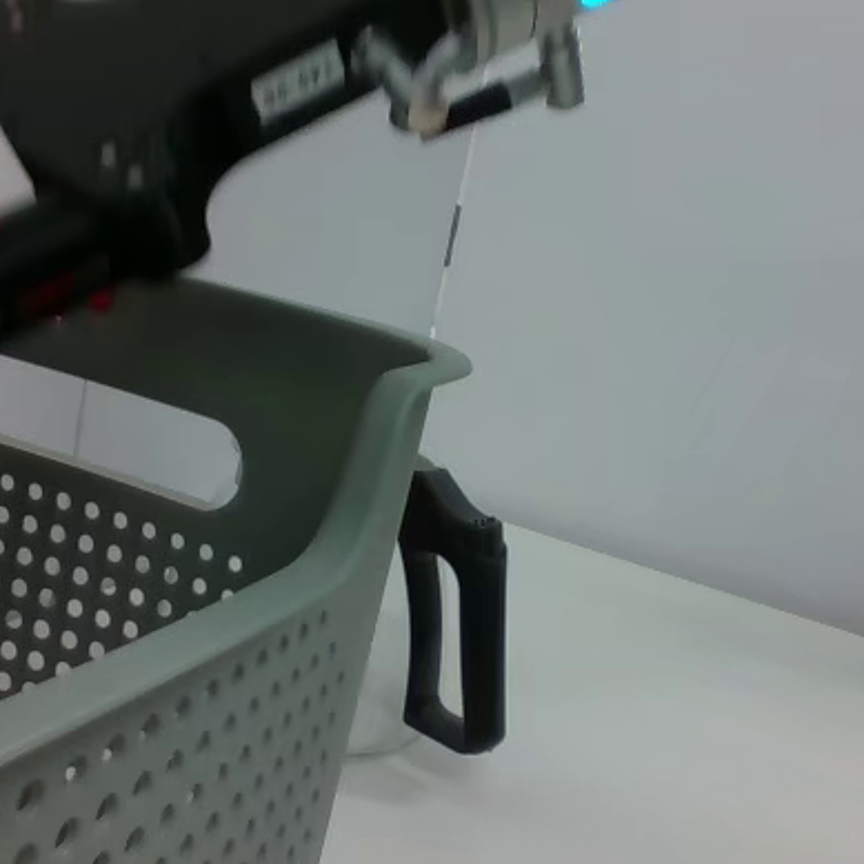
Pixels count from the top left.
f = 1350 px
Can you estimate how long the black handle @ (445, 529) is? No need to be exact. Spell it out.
eleven centimetres
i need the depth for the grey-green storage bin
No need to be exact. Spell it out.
twenty-two centimetres
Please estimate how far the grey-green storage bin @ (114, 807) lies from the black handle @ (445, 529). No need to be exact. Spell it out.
thirty centimetres
